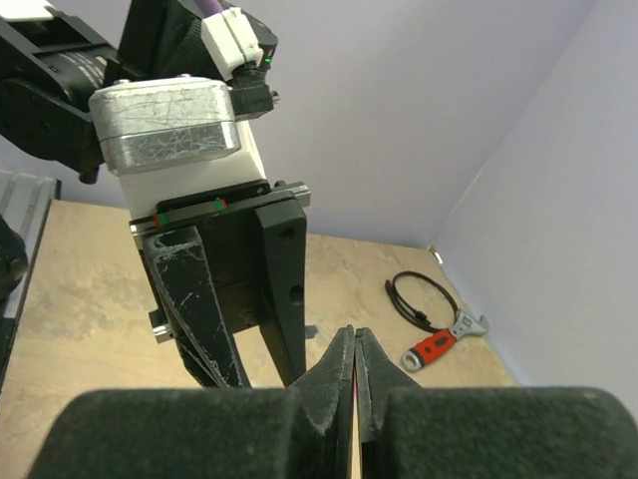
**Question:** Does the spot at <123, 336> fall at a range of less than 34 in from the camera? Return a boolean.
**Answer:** True

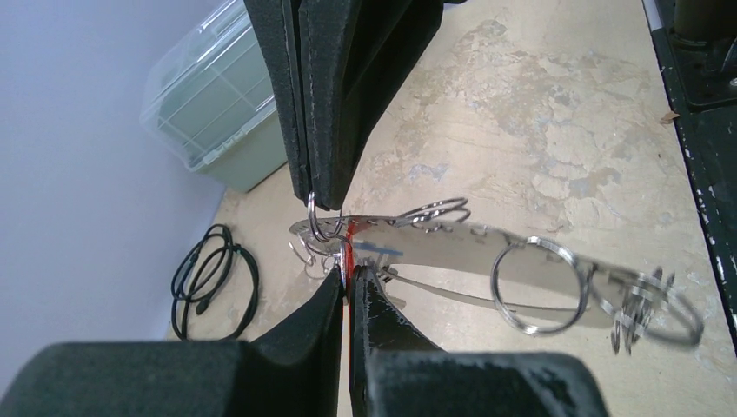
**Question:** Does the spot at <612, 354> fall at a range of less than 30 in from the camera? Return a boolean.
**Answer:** True

